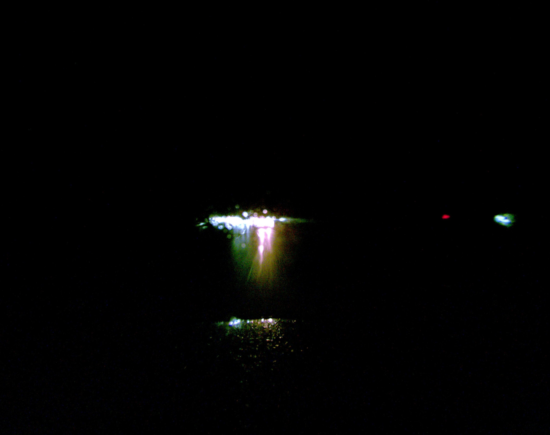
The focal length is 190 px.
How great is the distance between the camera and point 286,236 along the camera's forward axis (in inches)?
627

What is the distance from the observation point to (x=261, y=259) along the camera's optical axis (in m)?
7.76

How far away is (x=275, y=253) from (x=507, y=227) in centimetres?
2210

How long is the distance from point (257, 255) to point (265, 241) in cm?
505

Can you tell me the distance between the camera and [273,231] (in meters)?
22.7

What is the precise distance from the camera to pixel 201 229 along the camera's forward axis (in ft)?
71.0

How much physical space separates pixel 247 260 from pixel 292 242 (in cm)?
473

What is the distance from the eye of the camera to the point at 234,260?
26.4 feet

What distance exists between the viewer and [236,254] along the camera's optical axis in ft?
30.5

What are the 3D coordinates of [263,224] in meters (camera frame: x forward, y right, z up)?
(31.20, -1.99, -0.84)

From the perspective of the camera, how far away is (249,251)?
983 cm

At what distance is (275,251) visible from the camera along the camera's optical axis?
967 centimetres

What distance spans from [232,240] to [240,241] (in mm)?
1209

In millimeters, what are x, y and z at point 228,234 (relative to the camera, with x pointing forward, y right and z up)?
(20438, -5052, -1576)

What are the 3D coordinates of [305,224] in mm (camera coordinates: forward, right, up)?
(33378, 4993, -794)

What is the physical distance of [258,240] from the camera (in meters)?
14.0

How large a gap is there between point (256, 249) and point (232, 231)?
14395mm
